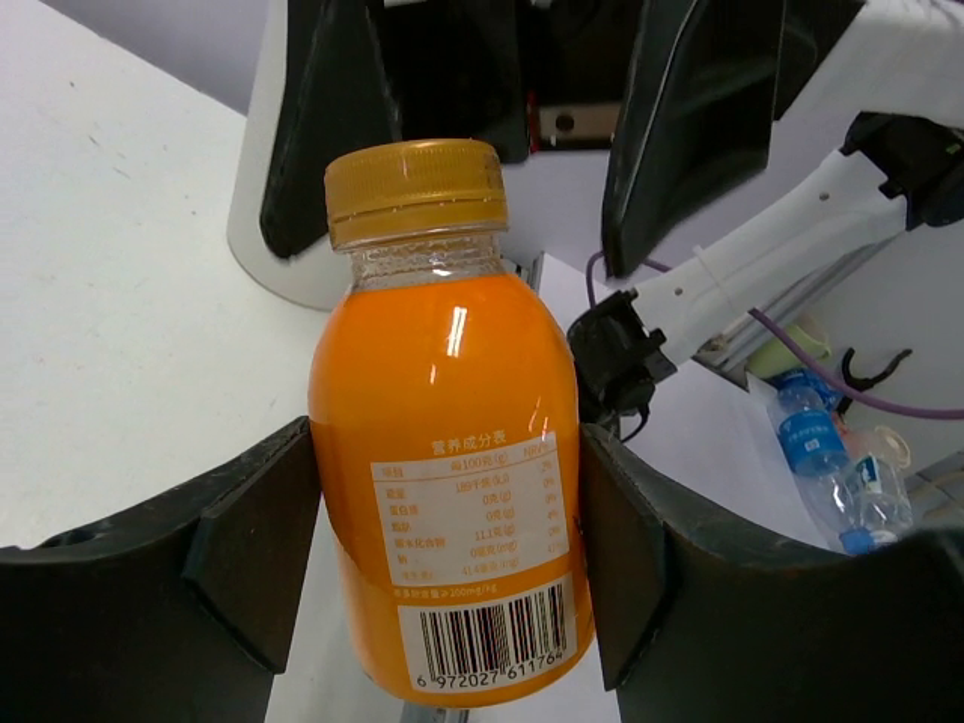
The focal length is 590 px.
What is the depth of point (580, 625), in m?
0.128
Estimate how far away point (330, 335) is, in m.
0.126
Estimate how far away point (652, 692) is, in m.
0.083
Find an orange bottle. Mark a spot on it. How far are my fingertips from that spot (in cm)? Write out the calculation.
Where the fingertips would meet: at (449, 433), depth ≈ 14.9 cm
Orange bottle: at (443, 392), depth ≈ 11.2 cm
Ahead = object depth - fingertip depth = 11.2 - 14.9 = -3.7 cm
Right of the fingertips ≈ 0.0 cm
Down from the fingertips ≈ -1.2 cm
Total distance = sqrt(ahead^2 + right^2 + down^2) = sqrt((-3.7)^2 + 0.0^2 + (-1.2)^2) = 3.9 cm
